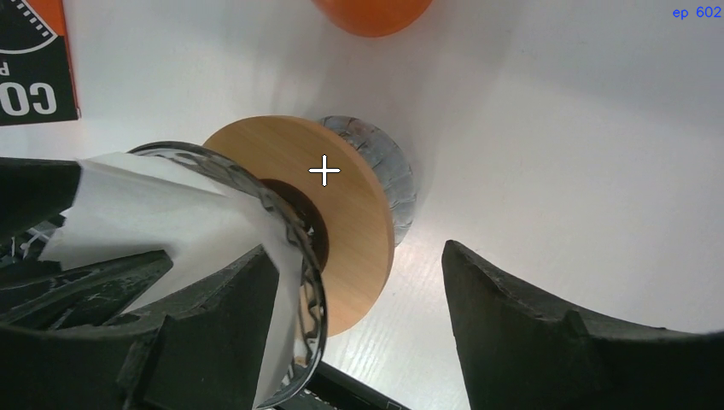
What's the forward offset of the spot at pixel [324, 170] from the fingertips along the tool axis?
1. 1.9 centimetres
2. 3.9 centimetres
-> 2
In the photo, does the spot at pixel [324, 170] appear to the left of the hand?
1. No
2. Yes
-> 2
